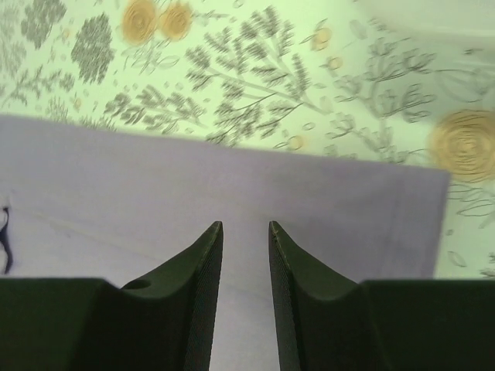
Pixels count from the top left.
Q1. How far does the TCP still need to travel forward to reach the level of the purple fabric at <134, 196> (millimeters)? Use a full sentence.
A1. Along the gripper's pointing direction, the purple fabric at <134, 196> lies ahead of the fingertips by 83 mm.

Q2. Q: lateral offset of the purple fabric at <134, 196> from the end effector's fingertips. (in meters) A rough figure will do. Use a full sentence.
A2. Centering the tool tip on the purple fabric at <134, 196> calls for a sideways translation of 0.10 m to the left.

